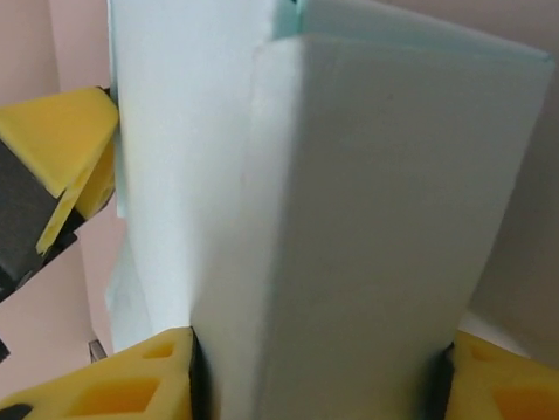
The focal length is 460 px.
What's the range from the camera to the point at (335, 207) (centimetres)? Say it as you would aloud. five centimetres
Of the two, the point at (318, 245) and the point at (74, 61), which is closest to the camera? the point at (318, 245)
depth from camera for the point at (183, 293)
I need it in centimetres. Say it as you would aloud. ten centimetres
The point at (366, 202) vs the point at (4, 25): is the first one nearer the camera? yes
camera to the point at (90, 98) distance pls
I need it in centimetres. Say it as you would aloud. seventeen centimetres
